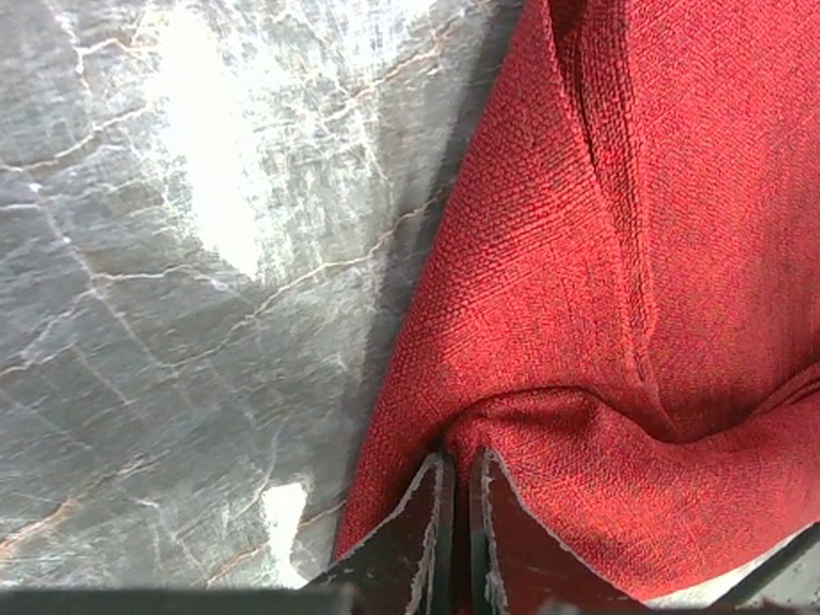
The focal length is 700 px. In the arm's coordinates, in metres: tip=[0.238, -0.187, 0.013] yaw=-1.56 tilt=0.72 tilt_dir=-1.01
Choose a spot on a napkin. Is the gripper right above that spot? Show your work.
Napkin: at (728, 253)
Going straight down, the gripper lands at: (438, 446)
Offset right in the picture ≈ 0.099 m
Offset up in the picture ≈ 0.023 m
Picture right, in the arm's axes = (cos(yaw), sin(yaw)) = (cos(-1.56), sin(-1.56)) = (0.011, -1.000)
Picture up, in the arm's axes = (-sin(yaw), cos(yaw)) = (1.000, 0.011)
Move = offset right × picture right + offset up × picture up = 0.099 × (0.011, -1.000) + 0.023 × (1.000, 0.011) = (0.024, -0.099) m
Goal = tip + move = (0.238, -0.187) + (0.024, -0.099) = (0.262, -0.286) m
Length of the move = √(0.024² + (-0.099)²) = 0.102 m
Lined up (within 0.02 m)? 0.102 ≥ 0.02, so no
